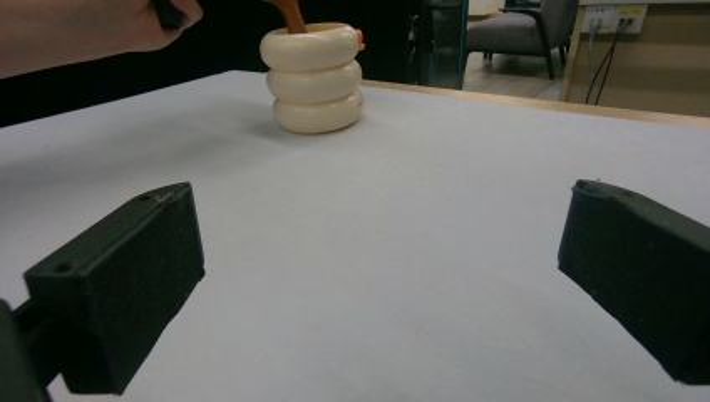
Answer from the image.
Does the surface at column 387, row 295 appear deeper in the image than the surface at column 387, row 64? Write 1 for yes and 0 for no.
0
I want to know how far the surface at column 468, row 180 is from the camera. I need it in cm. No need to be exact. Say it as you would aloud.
twenty-eight centimetres
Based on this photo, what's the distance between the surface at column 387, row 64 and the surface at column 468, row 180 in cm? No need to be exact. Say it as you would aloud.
one hundred forty-two centimetres
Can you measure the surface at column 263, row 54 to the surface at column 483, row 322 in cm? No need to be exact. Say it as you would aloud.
thirty-two centimetres
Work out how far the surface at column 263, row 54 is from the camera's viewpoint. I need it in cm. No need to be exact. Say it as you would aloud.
thirty-seven centimetres
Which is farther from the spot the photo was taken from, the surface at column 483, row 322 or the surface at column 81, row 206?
the surface at column 81, row 206
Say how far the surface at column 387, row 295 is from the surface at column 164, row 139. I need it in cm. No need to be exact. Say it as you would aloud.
thirty-five centimetres
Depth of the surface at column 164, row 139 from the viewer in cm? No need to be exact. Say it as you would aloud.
forty-two centimetres
